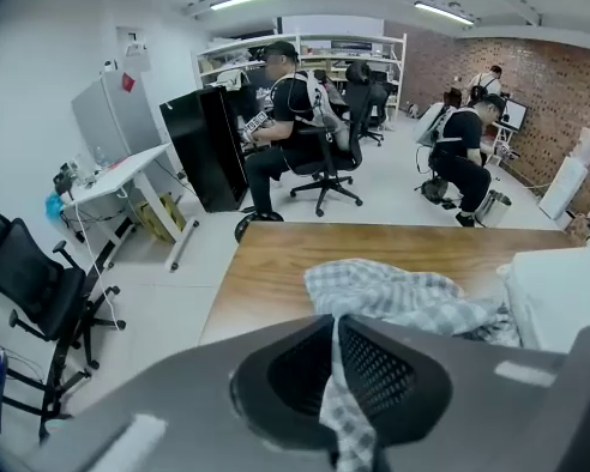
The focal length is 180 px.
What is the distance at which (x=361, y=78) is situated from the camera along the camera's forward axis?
90.7cm

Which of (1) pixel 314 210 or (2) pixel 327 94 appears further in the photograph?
(1) pixel 314 210

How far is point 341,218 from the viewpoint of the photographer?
1.369m

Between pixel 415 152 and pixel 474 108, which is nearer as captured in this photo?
pixel 474 108

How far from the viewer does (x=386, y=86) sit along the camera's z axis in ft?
5.907

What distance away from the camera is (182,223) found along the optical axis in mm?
1407

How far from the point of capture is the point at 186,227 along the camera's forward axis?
55.59 inches

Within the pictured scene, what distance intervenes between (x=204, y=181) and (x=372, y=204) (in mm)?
1385

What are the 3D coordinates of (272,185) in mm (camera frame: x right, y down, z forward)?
(-228, -503, 1791)

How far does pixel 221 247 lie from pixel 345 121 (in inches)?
47.95

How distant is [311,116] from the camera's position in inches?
36.78

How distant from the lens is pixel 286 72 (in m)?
0.853

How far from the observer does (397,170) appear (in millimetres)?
1757

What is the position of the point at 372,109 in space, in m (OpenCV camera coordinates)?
(0.980, -1.717, 1.984)

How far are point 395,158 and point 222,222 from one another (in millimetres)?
2079

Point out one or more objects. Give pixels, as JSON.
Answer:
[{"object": "checked pillowcase", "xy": [392, 295]}]

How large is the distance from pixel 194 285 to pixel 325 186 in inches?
47.27
